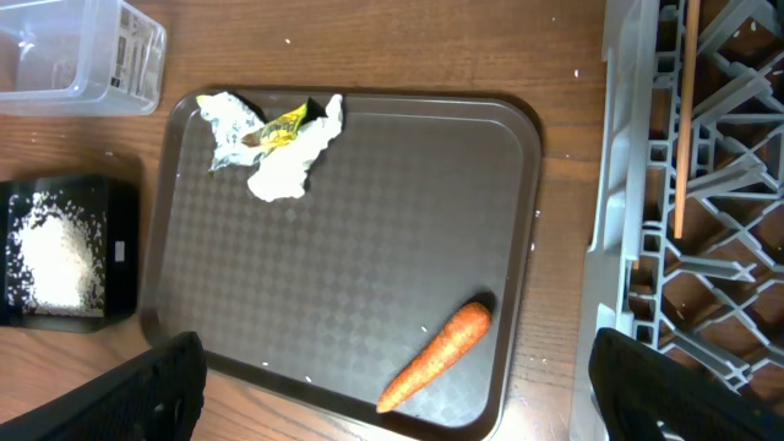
measured fingertip distance to the carrot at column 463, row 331: 23.8 cm
